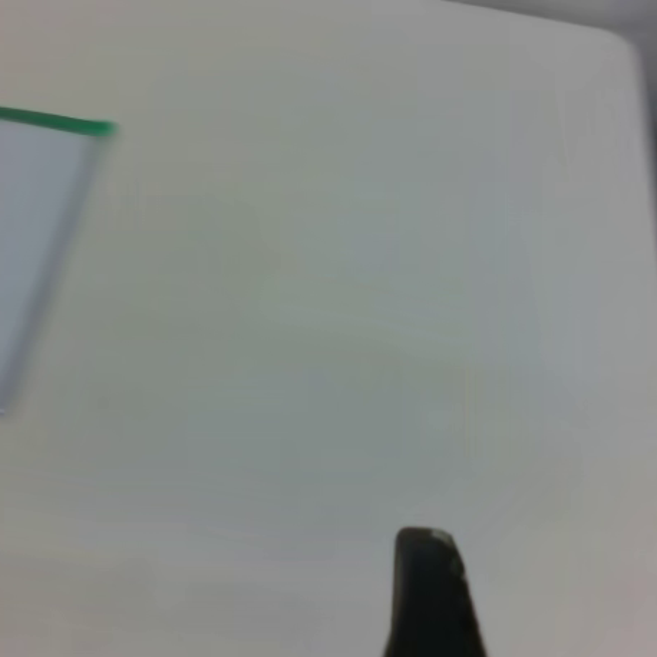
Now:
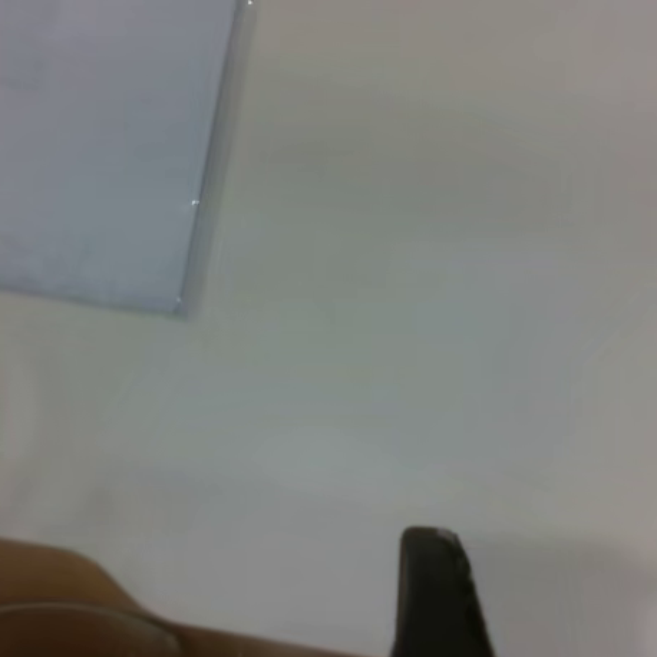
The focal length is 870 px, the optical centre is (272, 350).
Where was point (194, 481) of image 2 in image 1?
out of view
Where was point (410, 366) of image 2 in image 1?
[197, 457]
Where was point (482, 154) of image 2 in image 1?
[257, 297]
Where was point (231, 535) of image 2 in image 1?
[20, 609]
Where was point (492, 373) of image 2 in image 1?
[266, 464]
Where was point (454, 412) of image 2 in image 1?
[234, 496]
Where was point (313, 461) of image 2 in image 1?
[106, 538]
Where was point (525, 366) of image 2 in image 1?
[293, 459]
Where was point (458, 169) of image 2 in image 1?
[238, 307]
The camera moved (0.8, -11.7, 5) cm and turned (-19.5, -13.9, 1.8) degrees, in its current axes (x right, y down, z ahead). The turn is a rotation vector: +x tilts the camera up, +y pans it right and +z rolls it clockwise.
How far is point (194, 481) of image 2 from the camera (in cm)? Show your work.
In image 1: out of view, so can't triangulate
Depth ≈ 43.9 cm
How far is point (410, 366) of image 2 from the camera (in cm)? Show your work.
In image 1: (197, 457)
Lens distortion: small
Without the rotation = (197, 457) rotated by (19.5, 13.9, -1.8) degrees = (411, 154)
Disparity in y = 154 - 366 = -212 px
Pixels from centre = 154 - 350 = -196 px
Depth = (focal length × move down - pixels from centre × move ahead) / disparity = (870 × (-11.7) - (-196) × 5) / (-212) = (-10179 - (-980)) / (-212) = -9199 / (-212) = 43.4 cm
